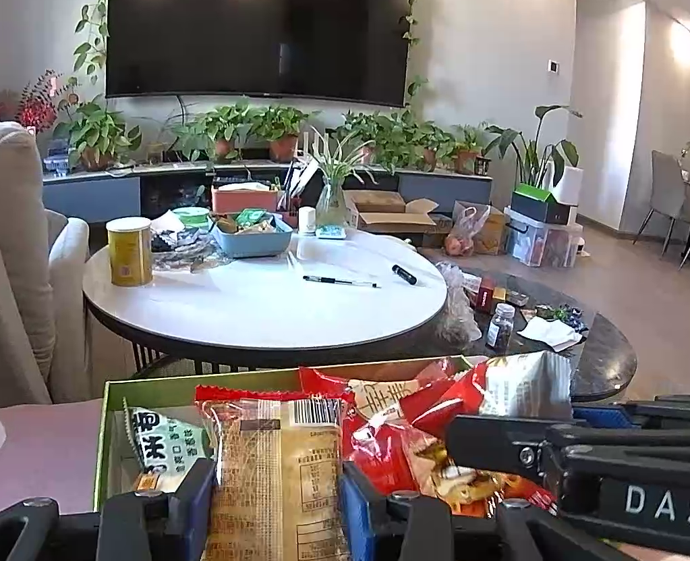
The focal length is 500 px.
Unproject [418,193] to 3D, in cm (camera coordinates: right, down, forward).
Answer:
(40.9, -48.2, 274.7)

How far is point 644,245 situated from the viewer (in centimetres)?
400.5

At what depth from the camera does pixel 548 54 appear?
3063 mm

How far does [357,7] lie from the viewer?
8.001 feet

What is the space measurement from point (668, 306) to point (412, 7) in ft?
7.470

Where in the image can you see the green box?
(108,443)

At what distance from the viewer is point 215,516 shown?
12.2 centimetres

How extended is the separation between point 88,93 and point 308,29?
1131 mm

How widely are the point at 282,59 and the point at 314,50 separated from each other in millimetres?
181

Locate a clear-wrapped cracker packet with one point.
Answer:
[280, 510]

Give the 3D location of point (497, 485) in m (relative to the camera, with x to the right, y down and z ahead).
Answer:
(0.081, 0.101, 0.236)

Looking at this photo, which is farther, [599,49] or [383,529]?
[599,49]

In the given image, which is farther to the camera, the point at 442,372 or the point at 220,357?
the point at 220,357

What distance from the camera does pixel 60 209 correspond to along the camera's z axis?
2000mm

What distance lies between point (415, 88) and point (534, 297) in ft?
6.141

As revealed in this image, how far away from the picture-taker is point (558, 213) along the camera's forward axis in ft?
8.739

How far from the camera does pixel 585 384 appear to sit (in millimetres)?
892

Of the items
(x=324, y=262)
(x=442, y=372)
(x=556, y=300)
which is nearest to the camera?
(x=442, y=372)

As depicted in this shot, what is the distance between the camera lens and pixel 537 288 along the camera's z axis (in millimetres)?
1371
